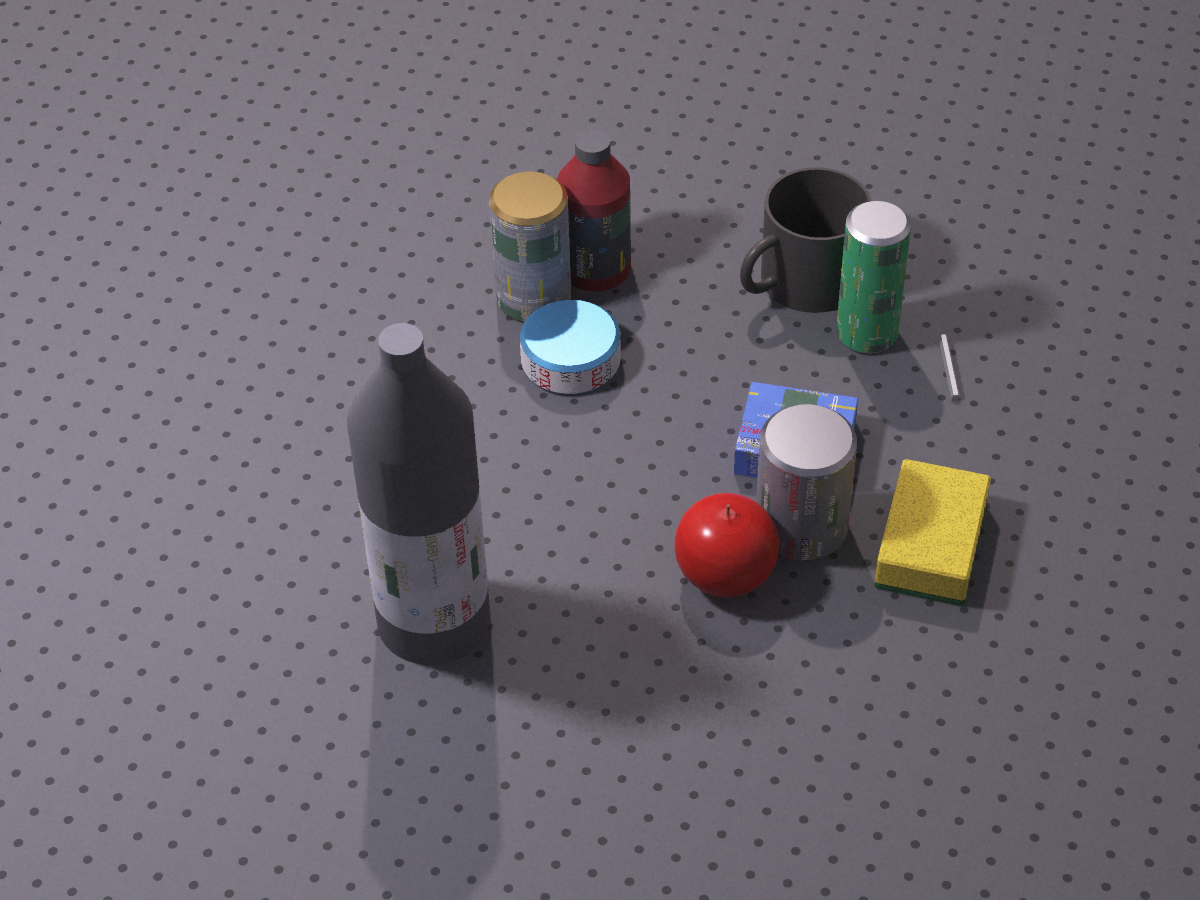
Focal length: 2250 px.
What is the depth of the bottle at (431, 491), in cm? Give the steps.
True size ≈ 8.6 cm
Endpoints: (359, 502), (478, 485)
Size in pixels = √((478 − 359)² + (502 − 485)²) = 120 px
Distance from the camera = focal length × true size ÷ size in pixels = 2250 × 8.6 ÷ 120 = 161.2 cm
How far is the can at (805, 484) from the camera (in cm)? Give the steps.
True size ≈ 12.6 cm
Endpoints: (801, 560), (810, 404)
Size in pixels = √((810 − 801)² + (560 − 404)²) = 156 px
Distance from the camera = focal length × true size ÷ size in pixels = 2250 × 12.6 ÷ 156 = 181.7 cm
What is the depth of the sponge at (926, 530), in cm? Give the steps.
True size ≈ 7.1 cm
Endpoints: (887, 522), (977, 542)
Size in pixels = √((977 − 887)² + (542 − 522)²) = 92 px
Distance from the camera = focal length × true size ÷ size in pixels = 2250 × 7.1 ÷ 92 = 173.6 cm
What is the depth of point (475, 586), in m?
1.68
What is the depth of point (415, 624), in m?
1.68
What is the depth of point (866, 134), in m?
2.11
